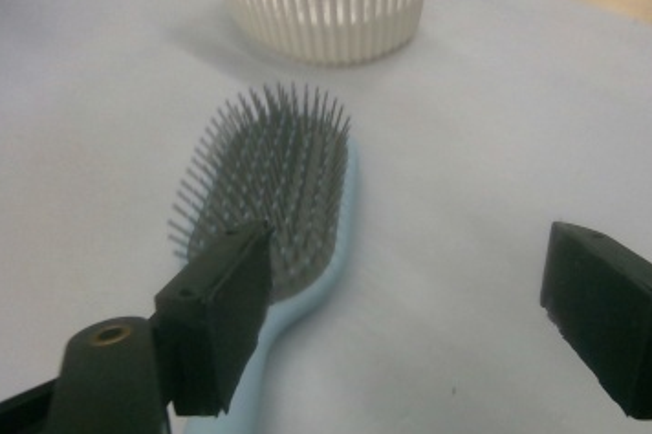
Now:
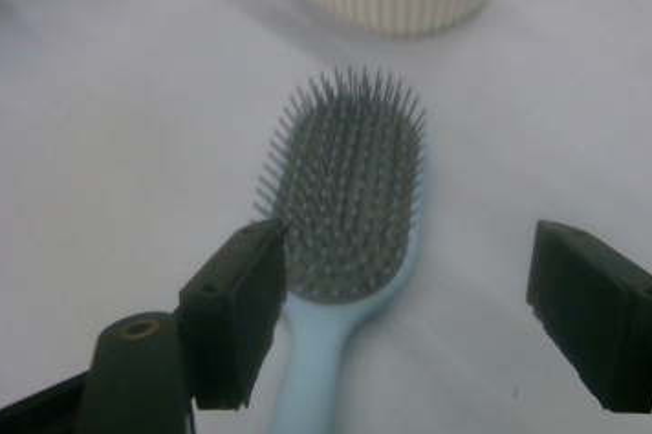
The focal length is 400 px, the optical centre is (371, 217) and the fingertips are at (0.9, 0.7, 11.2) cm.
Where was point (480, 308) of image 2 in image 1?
[417, 306]
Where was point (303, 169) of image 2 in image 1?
[236, 182]
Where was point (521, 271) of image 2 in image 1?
[463, 269]
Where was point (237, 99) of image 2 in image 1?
[161, 121]
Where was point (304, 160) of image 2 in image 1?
[238, 174]
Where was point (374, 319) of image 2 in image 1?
[302, 321]
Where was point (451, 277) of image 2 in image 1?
[384, 275]
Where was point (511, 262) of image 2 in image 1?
[447, 260]
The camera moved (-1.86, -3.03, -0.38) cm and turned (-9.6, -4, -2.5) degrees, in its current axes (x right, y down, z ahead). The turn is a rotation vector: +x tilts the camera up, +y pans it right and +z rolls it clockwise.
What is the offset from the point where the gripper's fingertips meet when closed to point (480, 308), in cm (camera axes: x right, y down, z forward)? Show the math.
In image 1: (417, 306)
Lens distortion: small
Corrected for the turn = (417, 306) rotated by (9.6, 4, 2.5) degrees = (442, 241)
Disparity in y = 241 − 308 = -67 px
Pixels from centre = 241 − 217 = 24 px
Depth = (focal length × move down − pixels from centre × move ahead) ÷ disparity = (400 × (-3.03) − 24 × (-0.38)) ÷ (-67) = (-1212 − (-9.12)) ÷ (-67) = -1202.88 ÷ (-67) = 18.0 cm
Right of the camera = (x − centre x) × depth ÷ focal length = (480 − 371) × 18.0 ÷ 400 = 4.9 cm
Down from the camera = (y − centre y) × depth ÷ focal length = (308 − 217) × 18.0 ÷ 400 = 4.1 cm
Offset = (right, down, depth) − fingertips = (4.9, 4.1, 18.0) − (0.9, 0.7, 11.2) = (4.0, 3.4, 6.8) cm
Between the fingers? no
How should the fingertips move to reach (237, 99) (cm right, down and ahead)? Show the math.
In image 1: (161, 121)
Lens distortion: small
Corrected for the turn = (161, 121) rotated by (9.6, 4, 2.5) degrees = (191, 42)
Disparity in y = 42 − 99 = -57 px
Pixels from centre = 42 − 217 = -175 px
Depth = (focal length × move down − pixels from centre × move ahead) ÷ disparity = (400 × (-3.03) − (-175) × (-0.38)) ÷ (-57) = (-1212 − 66.5) ÷ (-57) = -1278.5 ÷ (-57) = 22.4 cm
Right of the camera = (x − centre x) × depth ÷ focal length = (237 − 371) × 22.4 ÷ 400 = -7.5 cm
Down from the camera = (y − centre y) × depth ÷ focal length = (99 − 217) × 22.4 ÷ 400 = -6.6 cm
Offset = (right, down, depth) − fingertips = (-7.5, -6.6, 22.4) − (0.9, 0.7, 11.2) = (-8.4, -7.3, 11.2) cm
Between the fingers? no
